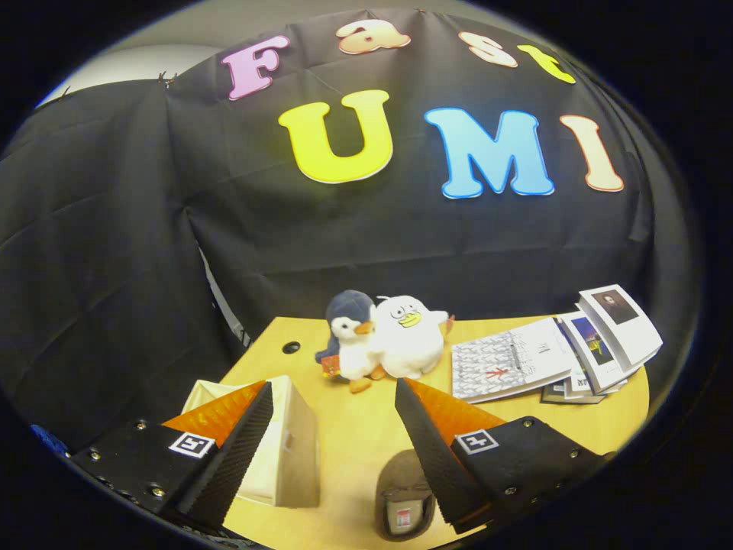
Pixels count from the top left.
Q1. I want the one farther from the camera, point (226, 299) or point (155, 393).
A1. Point (226, 299)

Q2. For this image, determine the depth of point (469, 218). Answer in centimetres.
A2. 63.6 cm

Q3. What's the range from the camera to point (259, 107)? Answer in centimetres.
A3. 59.1 cm

